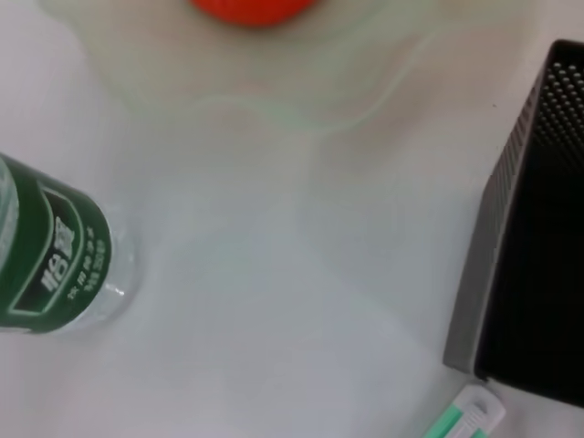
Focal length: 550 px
Say the depth of point (450, 158). Measure in cm. Tell me briefly.
22.6 cm from the camera.
Say the depth of point (387, 180). Measure in cm. Tell me briefly.
22.9 cm from the camera.
Say the depth of point (215, 187). Measure in cm. Tell me briefly.
24.4 cm from the camera.
